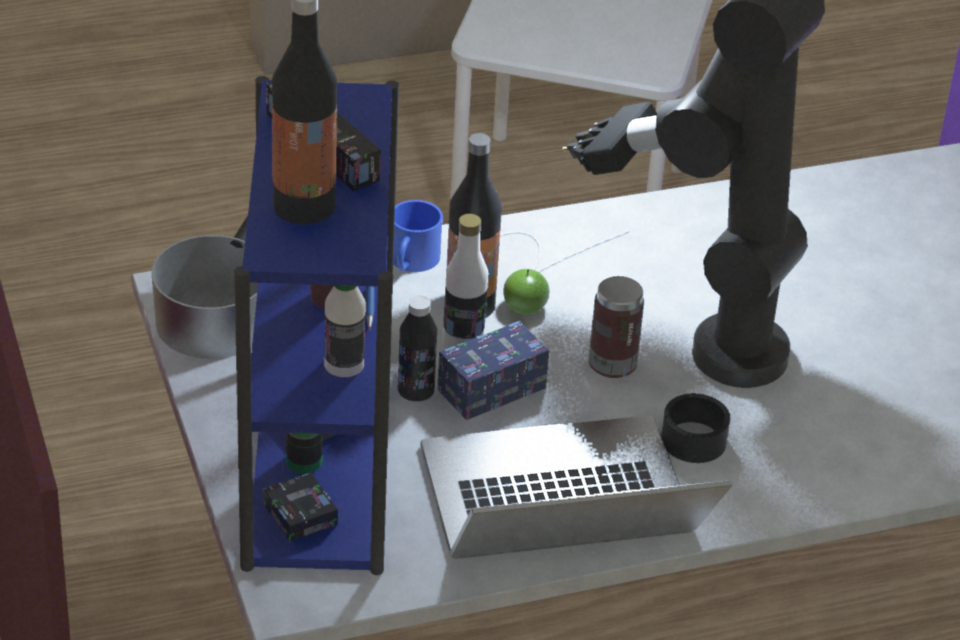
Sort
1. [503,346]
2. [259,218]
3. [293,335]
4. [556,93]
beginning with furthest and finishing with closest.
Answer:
[556,93] > [503,346] > [293,335] > [259,218]

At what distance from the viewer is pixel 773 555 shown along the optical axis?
4.26 meters

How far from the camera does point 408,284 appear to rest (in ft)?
12.14

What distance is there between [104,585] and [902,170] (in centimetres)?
148.3

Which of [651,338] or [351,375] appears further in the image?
[651,338]

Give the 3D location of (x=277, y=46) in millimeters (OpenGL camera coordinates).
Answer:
(-431, 583, -5268)

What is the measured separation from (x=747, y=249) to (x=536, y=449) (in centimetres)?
40.1

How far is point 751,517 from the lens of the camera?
334.9cm

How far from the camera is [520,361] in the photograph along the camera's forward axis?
3.46 metres

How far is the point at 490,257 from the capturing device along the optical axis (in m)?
3.58

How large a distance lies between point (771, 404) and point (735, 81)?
512 mm

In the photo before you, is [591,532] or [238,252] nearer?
[591,532]

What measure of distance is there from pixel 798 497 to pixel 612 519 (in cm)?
32.6

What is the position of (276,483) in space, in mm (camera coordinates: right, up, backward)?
(-274, -220, -3331)

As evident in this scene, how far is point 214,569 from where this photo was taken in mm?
4171

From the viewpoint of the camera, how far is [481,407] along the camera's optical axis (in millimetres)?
3474

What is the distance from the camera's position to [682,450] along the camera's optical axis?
3.42 meters
